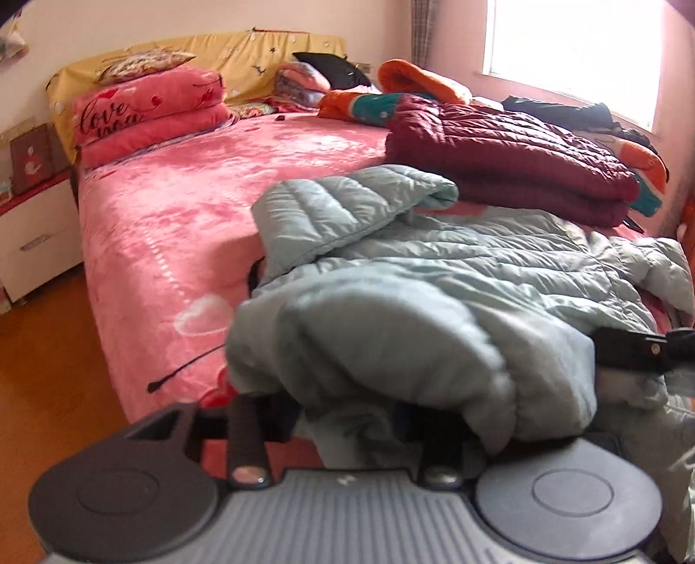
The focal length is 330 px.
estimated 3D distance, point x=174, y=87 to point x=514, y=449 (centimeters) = 133.4
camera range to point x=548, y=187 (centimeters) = 45.0
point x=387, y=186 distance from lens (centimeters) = 35.1
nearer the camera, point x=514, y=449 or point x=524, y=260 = point x=514, y=449
